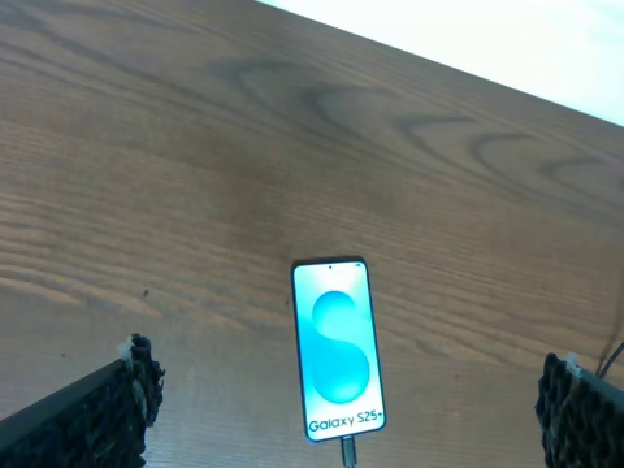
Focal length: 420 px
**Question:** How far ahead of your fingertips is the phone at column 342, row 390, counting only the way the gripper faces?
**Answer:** Around 0.211 m

